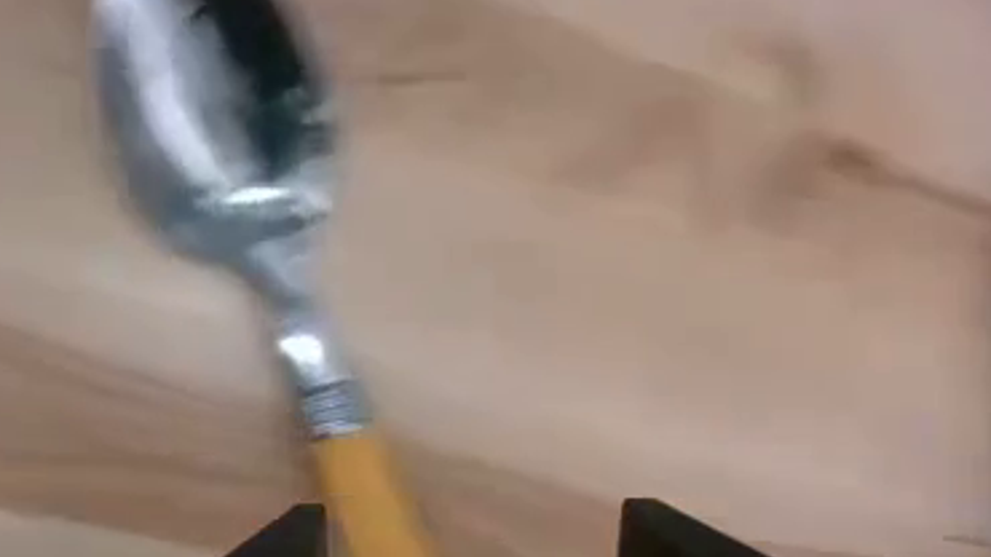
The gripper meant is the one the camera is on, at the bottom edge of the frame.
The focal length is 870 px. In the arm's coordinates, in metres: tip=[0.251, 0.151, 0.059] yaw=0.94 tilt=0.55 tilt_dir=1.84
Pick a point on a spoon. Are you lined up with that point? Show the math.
Spoon: at (215, 111)
Spot straight below the gripper: (328, 509)
Gap right in the image ≈ -0.026 m
Gap up in the image ≈ 0.071 m
Image right, in the arm's axes = (cos(yaw), sin(yaw)) = (cos(0.94), sin(0.94)) = (0.590, 0.808)
Image up, in the arm's axes = (-sin(yaw), cos(yaw)) = (-0.808, 0.590)
Move = gap right · image right + gap up · image up = -0.026 · (0.590, 0.808) + 0.071 · (-0.808, 0.590) = (-0.073, 0.021) m
Target = tip + move = (0.251, 0.151) + (-0.073, 0.021) = (0.178, 0.172) m
Distance to move = √((-0.073)² + 0.021²) = 0.076 m
Lined up (within 0.02 m)? 0.076 ≥ 0.02, so no
